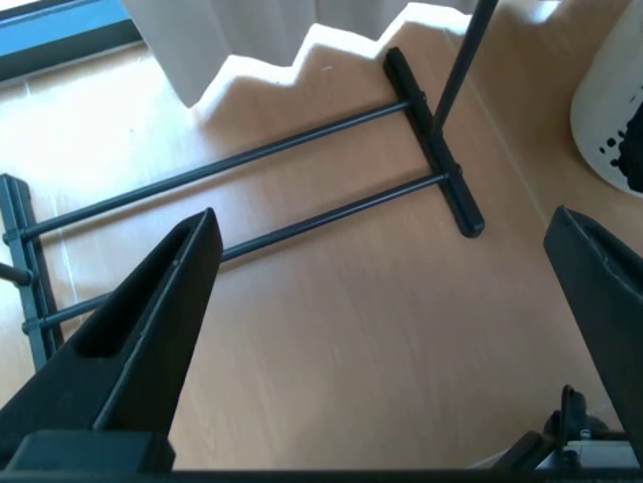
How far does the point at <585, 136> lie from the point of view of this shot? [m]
0.786 metres
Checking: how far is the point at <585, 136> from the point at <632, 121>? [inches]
9.3 inches
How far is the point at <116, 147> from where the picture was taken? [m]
0.865 metres
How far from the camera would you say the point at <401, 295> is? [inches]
30.6 inches
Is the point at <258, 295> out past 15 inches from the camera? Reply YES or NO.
YES
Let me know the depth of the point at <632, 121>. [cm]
56.4 centimetres
